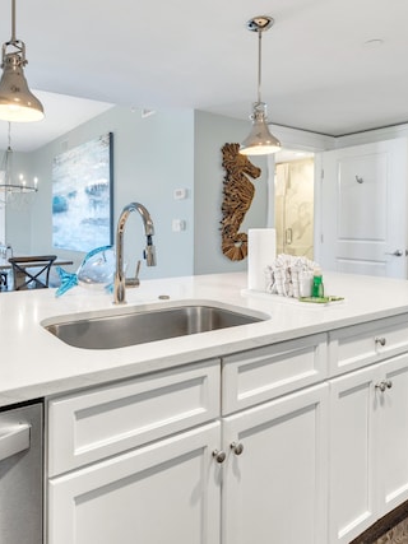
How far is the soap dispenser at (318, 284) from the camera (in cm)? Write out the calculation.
Endpoints: (317, 270), (317, 298)
Real size ≈ 10.4 cm
Apparent size = 298 - 270 = 28 px
Focal length ≈ 430 px
Depth = focal length · real size / apparent size = 430 · 10.4 / 28 = 159.7 cm
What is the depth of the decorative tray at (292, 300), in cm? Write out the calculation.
Endpoints: (240, 295), (342, 302)
Real size ≈ 37.4 cm
Apparent size = √((342 - 240)² + (302 - 295)²) = 102 px
Depth = focal length · real size / apparent size = 430 · 37.4 / 102 = 157.7 cm
